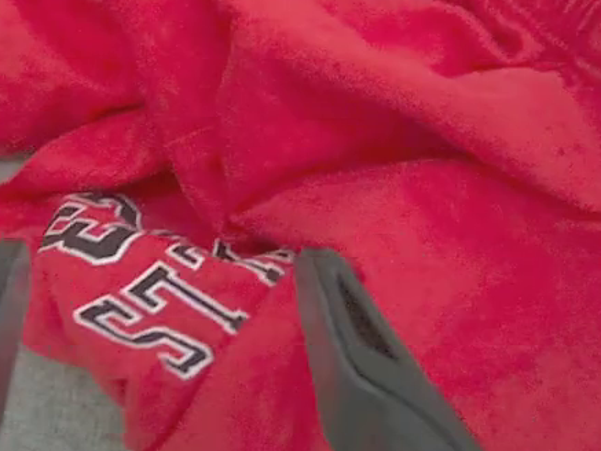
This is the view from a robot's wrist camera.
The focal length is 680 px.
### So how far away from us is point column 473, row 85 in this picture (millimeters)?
144 mm.

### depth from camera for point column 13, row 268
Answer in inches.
3.8 in.

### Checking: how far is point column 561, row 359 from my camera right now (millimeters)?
139 mm.

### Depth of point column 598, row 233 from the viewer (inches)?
5.8 in.

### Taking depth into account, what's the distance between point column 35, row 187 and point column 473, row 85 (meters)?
0.100 m.

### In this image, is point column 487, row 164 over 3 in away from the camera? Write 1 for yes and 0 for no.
1

